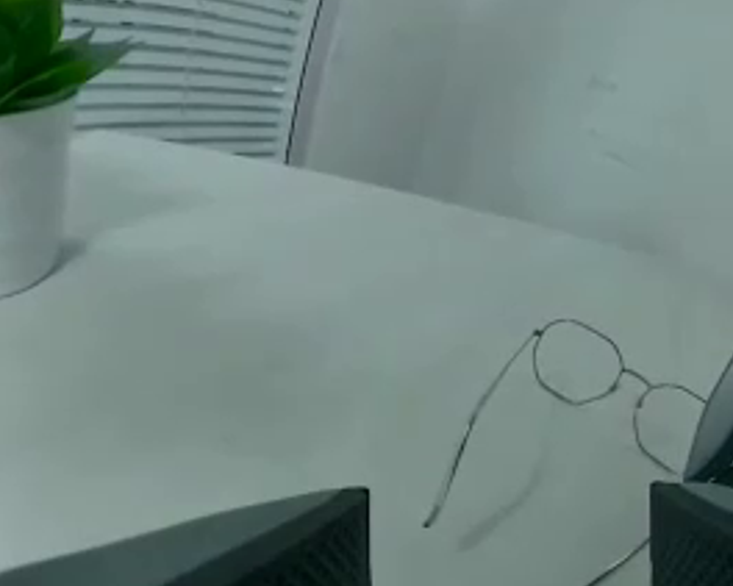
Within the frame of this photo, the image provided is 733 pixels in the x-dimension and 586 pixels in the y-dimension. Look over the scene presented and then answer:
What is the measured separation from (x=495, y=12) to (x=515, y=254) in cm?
55.3

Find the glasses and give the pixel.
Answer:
[598,381]

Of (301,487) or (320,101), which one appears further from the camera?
(320,101)

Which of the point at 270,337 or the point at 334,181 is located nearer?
the point at 270,337

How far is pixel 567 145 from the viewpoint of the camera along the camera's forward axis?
2.026ft

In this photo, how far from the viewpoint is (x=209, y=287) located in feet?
0.882

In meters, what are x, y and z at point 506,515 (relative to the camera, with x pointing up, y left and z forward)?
(-0.098, -0.055, 0.163)

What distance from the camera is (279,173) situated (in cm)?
44.4

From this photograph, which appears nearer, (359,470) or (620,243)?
(359,470)

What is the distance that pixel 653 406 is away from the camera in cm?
22.9

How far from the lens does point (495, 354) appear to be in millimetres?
257

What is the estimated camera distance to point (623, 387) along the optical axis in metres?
0.242

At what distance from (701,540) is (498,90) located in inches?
30.93

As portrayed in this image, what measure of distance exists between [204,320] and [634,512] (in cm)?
24.8

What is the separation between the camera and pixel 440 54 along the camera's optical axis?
0.725 meters

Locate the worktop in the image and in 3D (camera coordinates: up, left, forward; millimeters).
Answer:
(195, 298), at (-3, 101, 259)

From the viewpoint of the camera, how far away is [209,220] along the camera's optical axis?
0.337 m

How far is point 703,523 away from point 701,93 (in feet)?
2.121

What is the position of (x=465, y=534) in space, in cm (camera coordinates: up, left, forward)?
(-9.9, -3.4, 15.6)
